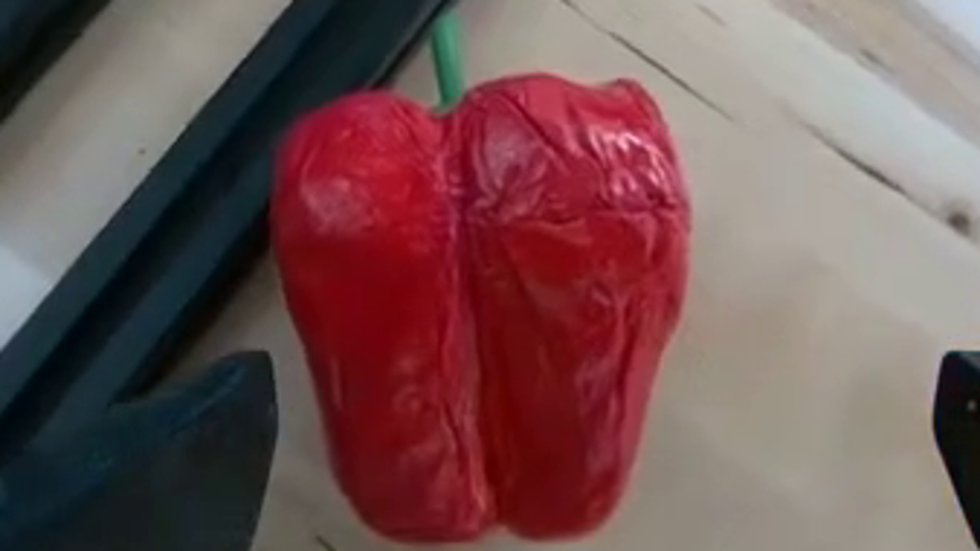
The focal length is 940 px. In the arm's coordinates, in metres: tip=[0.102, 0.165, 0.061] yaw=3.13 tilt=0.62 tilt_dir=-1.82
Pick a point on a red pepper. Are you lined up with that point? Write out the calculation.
Red pepper: at (482, 300)
Going straight down, the gripper lands at: (568, 417)
Offset right in the picture: about -0.013 m
Offset up in the picture: about 0.017 m
Picture right, in the arm's axes = (cos(yaw), sin(yaw)) = (cos(3.13), sin(3.13)) = (-1.000, 0.012)
Picture up, in the arm's axes = (-sin(yaw), cos(yaw)) = (-0.012, -1.000)
Move = offset right * picture right + offset up * picture up = -0.013 * (-1.000, 0.012) + 0.017 * (-0.012, -1.000) = (0.013, -0.017) m
New position = tip + move = (0.102, 0.165) + (0.013, -0.017) = (0.115, 0.148) m
Length of the move = sqrt(0.013^2 + (-0.017)^2) = 0.021 m
Lined up (within 0.02 m)? 0.021 >= 0.02, so no
